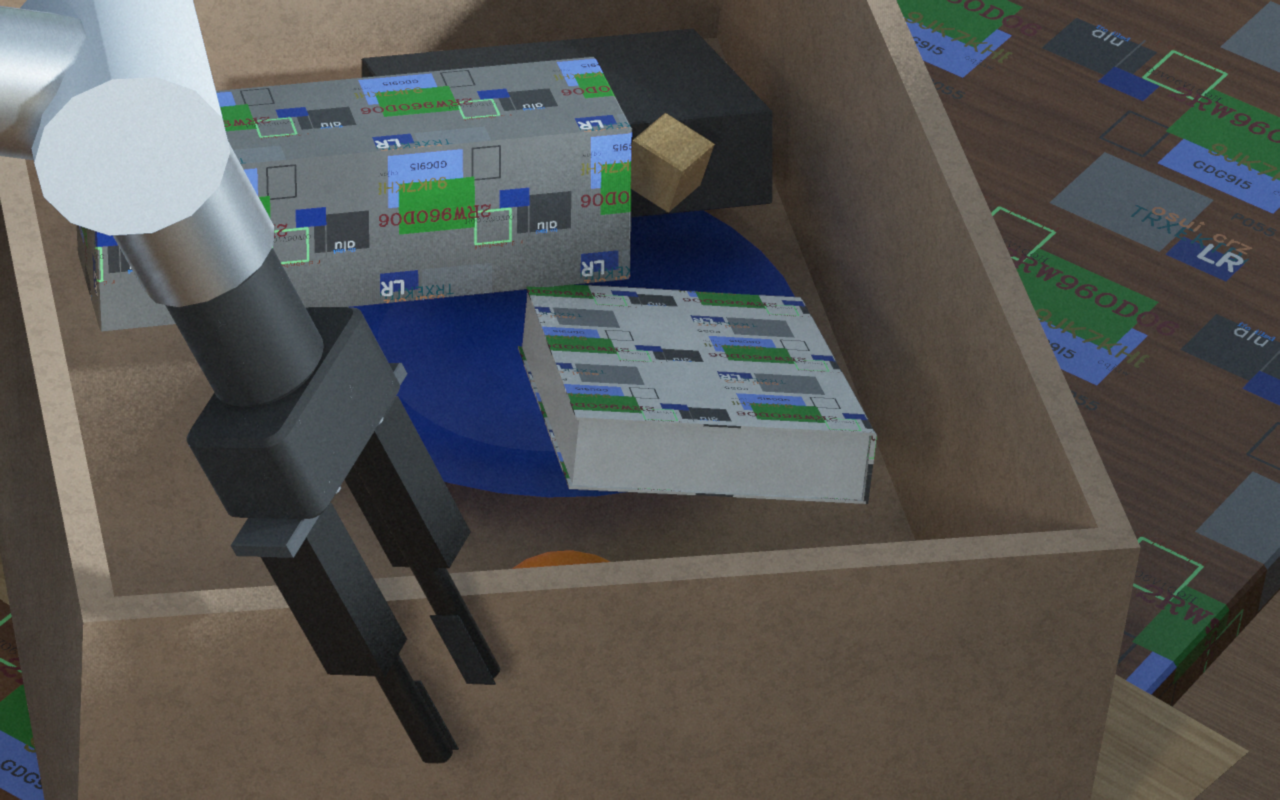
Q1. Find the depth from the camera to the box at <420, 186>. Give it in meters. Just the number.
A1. 2.05

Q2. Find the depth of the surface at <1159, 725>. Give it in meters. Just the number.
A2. 2.08

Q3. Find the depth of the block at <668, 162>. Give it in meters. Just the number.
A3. 2.19

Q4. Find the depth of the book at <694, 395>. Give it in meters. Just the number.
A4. 1.97

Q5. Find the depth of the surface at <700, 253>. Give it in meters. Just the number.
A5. 2.28

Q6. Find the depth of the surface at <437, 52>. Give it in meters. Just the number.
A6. 2.32

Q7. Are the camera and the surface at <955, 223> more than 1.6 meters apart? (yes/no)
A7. Yes.

